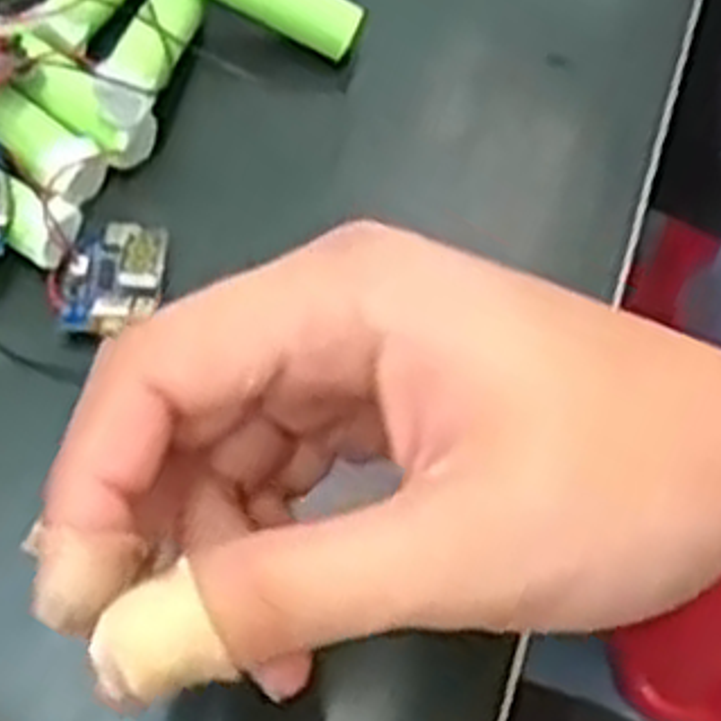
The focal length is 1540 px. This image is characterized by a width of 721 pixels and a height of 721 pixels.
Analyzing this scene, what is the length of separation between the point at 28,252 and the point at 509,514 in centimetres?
16.1

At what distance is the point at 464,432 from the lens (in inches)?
9.33

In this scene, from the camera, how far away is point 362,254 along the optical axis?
0.241m

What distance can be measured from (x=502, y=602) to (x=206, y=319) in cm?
6.3

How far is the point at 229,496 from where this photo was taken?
0.274m

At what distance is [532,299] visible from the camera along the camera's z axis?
0.814 feet

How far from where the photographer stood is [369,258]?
0.241 m

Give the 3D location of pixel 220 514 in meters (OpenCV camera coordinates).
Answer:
(-0.025, 0.027, 0.273)

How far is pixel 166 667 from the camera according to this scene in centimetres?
23.5

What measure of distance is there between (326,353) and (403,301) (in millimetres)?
14

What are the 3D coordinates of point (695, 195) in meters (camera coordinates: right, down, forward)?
(0.151, -0.074, 0.704)

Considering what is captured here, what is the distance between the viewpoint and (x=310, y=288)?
0.238 meters

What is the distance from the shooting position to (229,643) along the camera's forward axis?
234mm

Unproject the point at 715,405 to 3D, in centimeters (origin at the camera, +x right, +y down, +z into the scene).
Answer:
(5.7, 0.7, 24.8)

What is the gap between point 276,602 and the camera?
231 millimetres

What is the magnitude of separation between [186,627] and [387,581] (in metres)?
0.032
